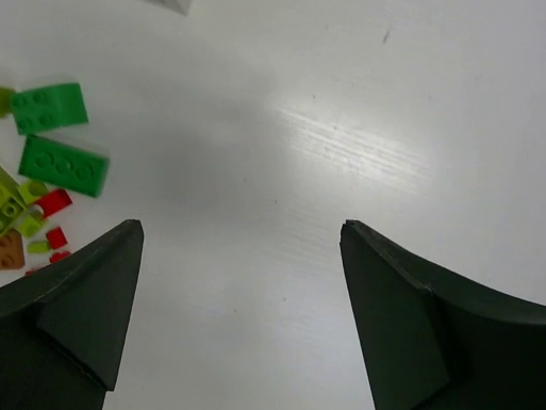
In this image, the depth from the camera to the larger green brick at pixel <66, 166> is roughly 32.1 cm.
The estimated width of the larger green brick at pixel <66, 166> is 3.3 cm.
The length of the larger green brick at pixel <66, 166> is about 6.6 cm.
